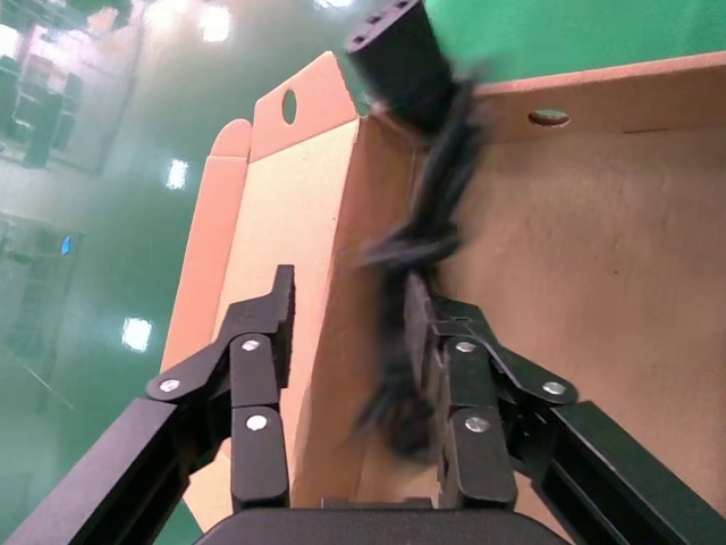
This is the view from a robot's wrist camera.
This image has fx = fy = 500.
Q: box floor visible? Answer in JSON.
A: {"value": true}
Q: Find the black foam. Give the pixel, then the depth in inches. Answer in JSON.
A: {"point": null, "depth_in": null}
